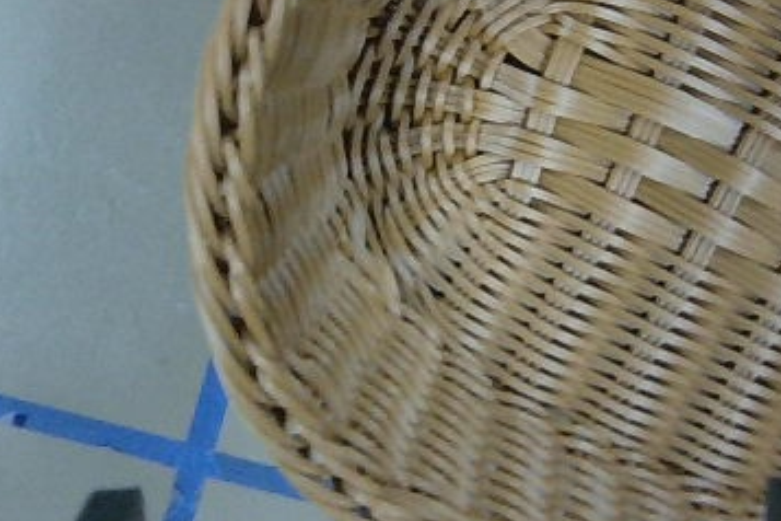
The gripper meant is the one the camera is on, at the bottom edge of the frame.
Give the depth of the basket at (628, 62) relative to the camera. Around 29.7 cm.
Determine the left-right offset of the basket from the fingertips. It comes to 6.2 cm to the right.
